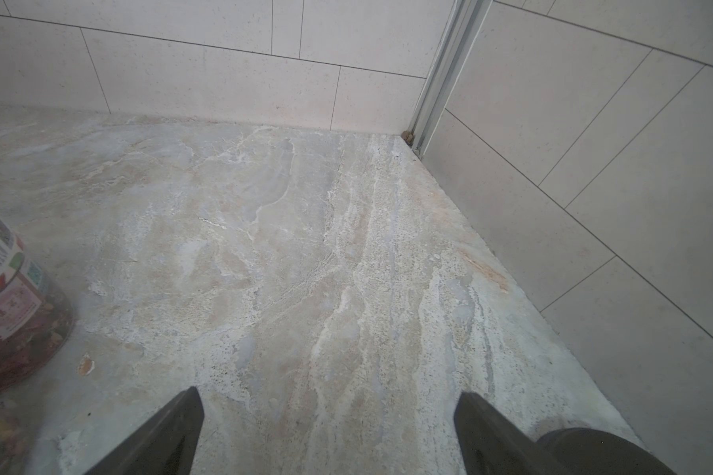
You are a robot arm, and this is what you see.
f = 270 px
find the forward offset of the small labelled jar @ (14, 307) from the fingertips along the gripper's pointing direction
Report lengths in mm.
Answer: approx. 37 mm
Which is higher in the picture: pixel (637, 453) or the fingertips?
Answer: the fingertips
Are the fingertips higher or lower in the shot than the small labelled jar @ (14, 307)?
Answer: lower
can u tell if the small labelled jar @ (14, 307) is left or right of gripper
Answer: left
